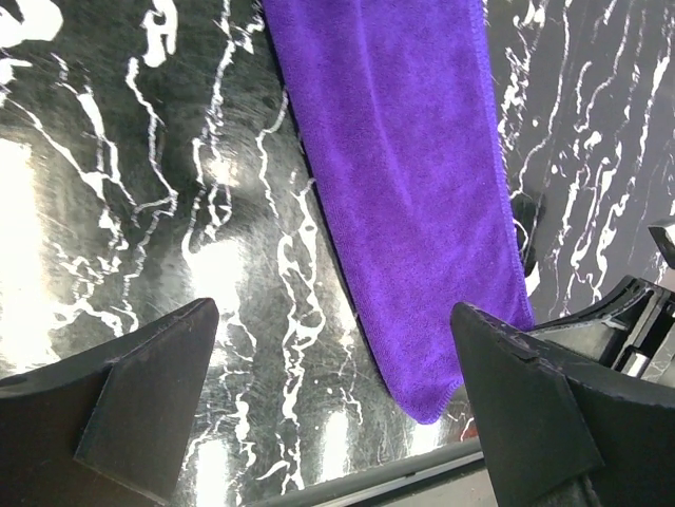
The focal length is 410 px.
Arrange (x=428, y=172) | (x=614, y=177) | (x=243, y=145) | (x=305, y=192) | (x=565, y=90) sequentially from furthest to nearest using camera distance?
(x=614, y=177)
(x=565, y=90)
(x=428, y=172)
(x=305, y=192)
(x=243, y=145)

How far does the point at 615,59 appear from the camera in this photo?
34.4 centimetres

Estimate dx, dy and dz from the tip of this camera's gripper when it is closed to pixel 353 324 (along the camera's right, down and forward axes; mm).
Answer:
(12, 28, 140)

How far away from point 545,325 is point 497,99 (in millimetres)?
191

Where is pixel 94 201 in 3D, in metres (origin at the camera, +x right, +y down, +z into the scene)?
(-0.117, -0.027, 0.196)

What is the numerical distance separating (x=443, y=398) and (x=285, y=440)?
0.132 metres

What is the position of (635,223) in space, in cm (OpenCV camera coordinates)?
(31.2, -3.6, 42.7)

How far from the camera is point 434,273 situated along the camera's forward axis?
0.307 metres

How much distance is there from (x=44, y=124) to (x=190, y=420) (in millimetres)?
148

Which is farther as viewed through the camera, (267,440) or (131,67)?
(267,440)

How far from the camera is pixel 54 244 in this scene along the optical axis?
0.193m

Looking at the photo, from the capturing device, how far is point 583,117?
345 mm

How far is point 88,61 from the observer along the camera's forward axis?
0.591 feet

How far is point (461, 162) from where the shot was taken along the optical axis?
291 millimetres

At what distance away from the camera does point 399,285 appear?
0.968ft

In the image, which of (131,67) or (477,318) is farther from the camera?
(131,67)

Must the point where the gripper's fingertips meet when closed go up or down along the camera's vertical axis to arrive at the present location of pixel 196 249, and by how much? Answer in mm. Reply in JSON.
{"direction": "up", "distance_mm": 23}

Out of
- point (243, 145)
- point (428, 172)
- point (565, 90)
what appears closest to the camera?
point (243, 145)

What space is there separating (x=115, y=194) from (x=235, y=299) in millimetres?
85

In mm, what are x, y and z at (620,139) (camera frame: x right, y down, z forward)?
(261, -109, 377)

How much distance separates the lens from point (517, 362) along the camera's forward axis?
3.74 inches

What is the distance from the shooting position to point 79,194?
19.2cm

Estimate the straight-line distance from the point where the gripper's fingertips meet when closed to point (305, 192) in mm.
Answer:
114

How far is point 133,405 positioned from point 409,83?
23.4 centimetres

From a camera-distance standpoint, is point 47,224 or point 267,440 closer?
point 47,224

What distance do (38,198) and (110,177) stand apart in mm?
31

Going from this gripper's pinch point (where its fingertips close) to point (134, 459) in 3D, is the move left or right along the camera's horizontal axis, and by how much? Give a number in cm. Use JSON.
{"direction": "left", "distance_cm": 4.4}
